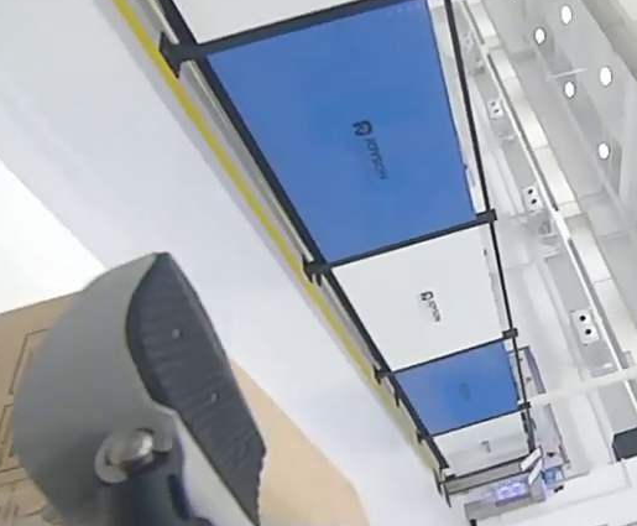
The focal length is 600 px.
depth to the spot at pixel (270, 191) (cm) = 304.5
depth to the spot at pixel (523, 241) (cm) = 703.3
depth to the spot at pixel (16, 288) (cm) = 48.0
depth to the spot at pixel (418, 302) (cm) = 376.2
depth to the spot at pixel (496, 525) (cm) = 568.2
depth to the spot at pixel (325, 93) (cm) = 262.9
